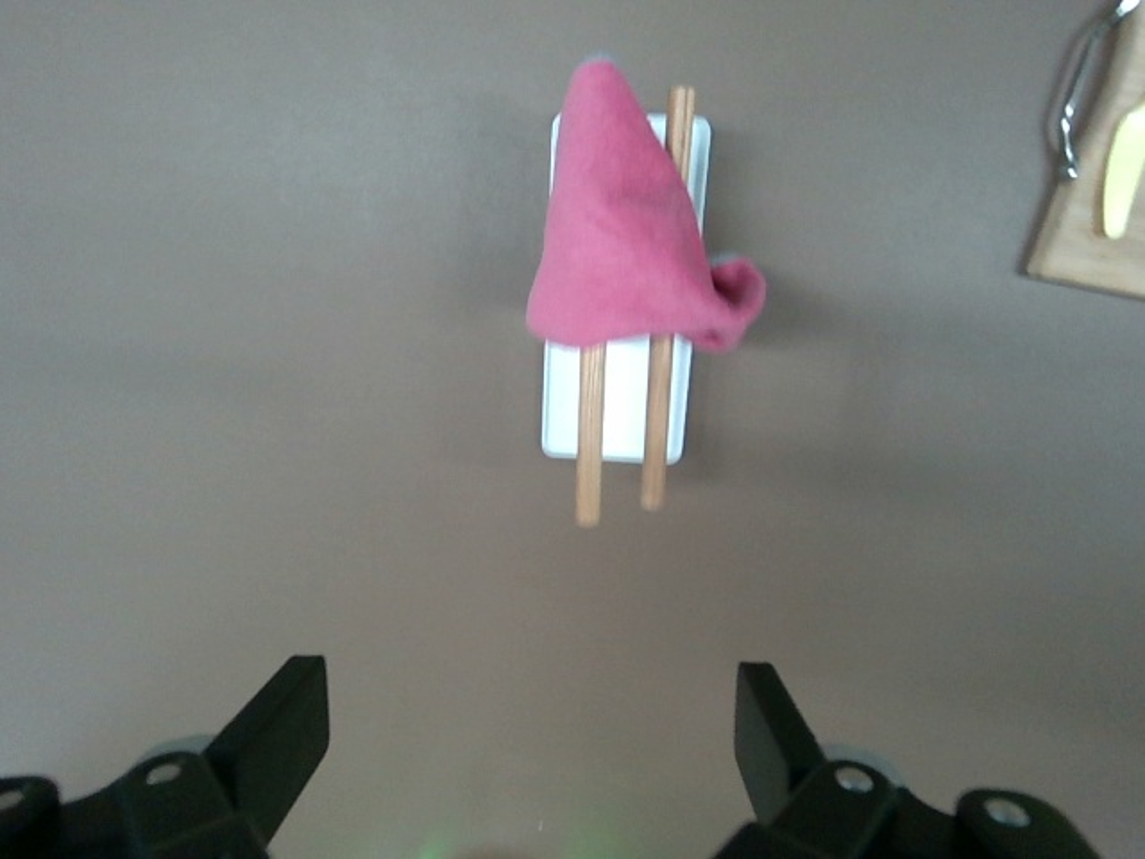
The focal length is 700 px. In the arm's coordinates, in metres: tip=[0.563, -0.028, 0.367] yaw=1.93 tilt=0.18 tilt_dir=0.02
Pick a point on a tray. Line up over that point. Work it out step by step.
Tray: at (621, 383)
Spot straight below the gripper: (584, 440)
Offset right in the picture: about 0.022 m
Offset up in the picture: about 0.011 m
Picture right, in the arm's axes = (cos(yaw), sin(yaw)) = (cos(1.93), sin(1.93)) = (-0.352, 0.936)
Picture up, in the arm's axes = (-sin(yaw), cos(yaw)) = (-0.936, -0.352)
Move = offset right * picture right + offset up * picture up = 0.022 * (-0.352, 0.936) + 0.011 * (-0.936, -0.352) = (-0.018, 0.017) m
New position = tip + move = (0.563, -0.028) + (-0.018, 0.017) = (0.545, -0.011) m
Length of the move = sqrt((-0.018)^2 + 0.017^2) = 0.025 m
Lined up already (within 0.02 m)? 0.025 >= 0.02, so no
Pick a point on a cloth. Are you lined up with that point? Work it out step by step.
Cloth: at (625, 233)
Spot straight below the gripper: (584, 440)
Offset right in the picture: about 0.024 m
Offset up in the picture: about 0.113 m
Picture right, in the arm's axes = (cos(yaw), sin(yaw)) = (cos(1.93), sin(1.93)) = (-0.352, 0.936)
Picture up, in the arm's axes = (-sin(yaw), cos(yaw)) = (-0.936, -0.352)
Move = offset right * picture right + offset up * picture up = 0.024 * (-0.352, 0.936) + 0.113 * (-0.936, -0.352) = (-0.114, -0.017) m
New position = tip + move = (0.563, -0.028) + (-0.114, -0.017) = (0.449, -0.045) m
Length of the move = sqrt((-0.114)^2 + (-0.017)^2) = 0.115 m
Lined up (within 0.02 m)? 0.115 >= 0.02, so no
